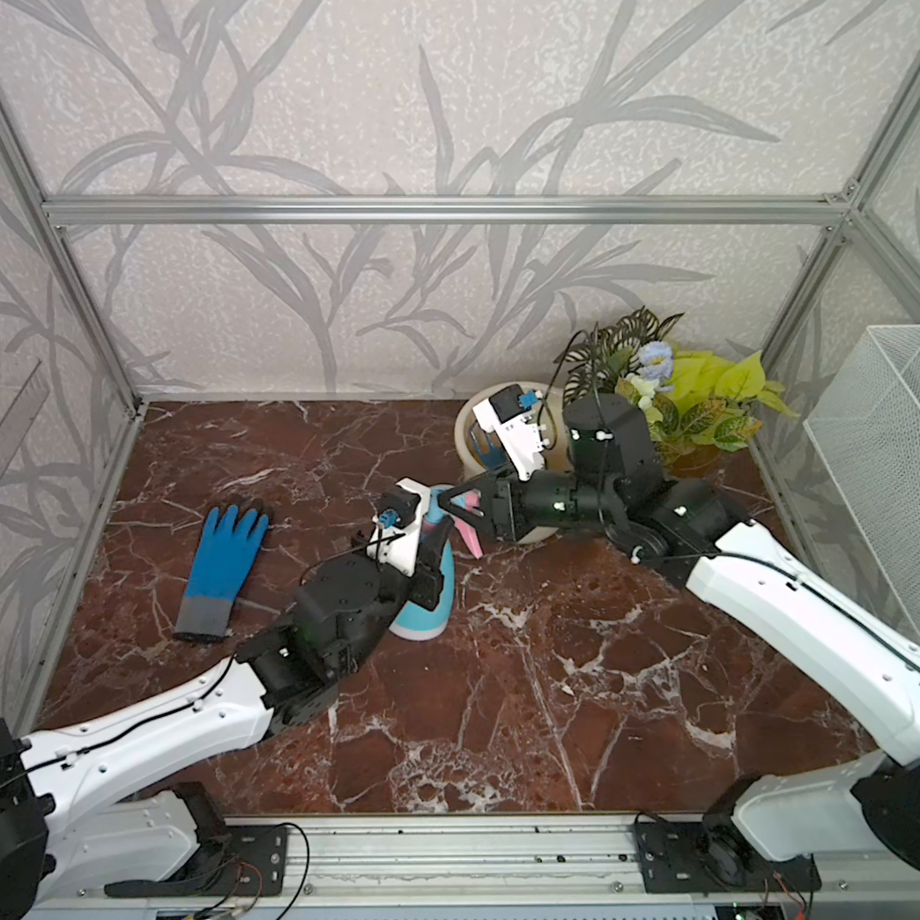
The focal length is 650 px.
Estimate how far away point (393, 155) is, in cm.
92.5
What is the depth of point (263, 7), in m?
0.786
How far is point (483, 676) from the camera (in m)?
0.894
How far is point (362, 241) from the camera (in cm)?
103.0
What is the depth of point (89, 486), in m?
1.148
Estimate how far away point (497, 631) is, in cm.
94.0
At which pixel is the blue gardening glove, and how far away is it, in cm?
(229, 545), 100.9 cm
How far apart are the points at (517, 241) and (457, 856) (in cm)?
86.2
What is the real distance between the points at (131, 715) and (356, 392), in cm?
84.9
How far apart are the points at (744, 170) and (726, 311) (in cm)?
26.2
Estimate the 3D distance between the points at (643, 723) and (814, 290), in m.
0.739
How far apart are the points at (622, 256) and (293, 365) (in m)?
0.608
